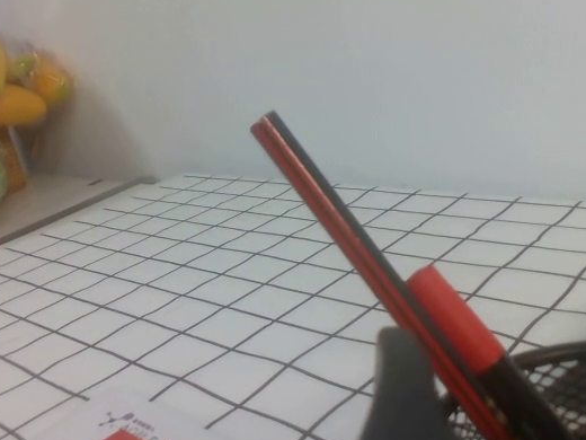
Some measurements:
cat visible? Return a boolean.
False
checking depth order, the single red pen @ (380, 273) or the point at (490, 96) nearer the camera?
The single red pen @ (380, 273)
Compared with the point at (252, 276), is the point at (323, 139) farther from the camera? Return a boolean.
True
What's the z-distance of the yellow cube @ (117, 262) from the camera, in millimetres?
No yellow cube in view, so I can't say.
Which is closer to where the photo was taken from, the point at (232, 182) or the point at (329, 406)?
The point at (329, 406)
